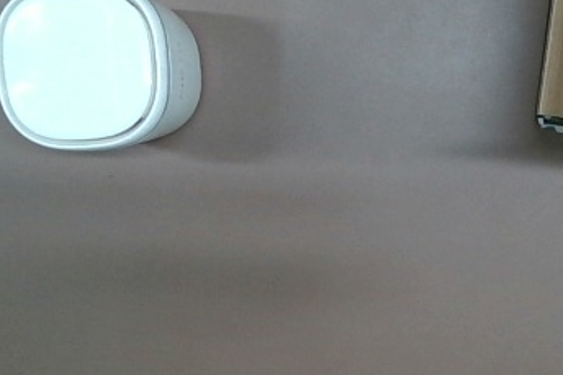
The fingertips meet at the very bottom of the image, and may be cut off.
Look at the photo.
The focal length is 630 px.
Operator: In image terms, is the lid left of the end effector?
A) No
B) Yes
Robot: B
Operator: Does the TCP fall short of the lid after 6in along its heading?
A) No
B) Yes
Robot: B
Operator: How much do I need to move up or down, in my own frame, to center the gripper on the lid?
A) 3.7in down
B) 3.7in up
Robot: B
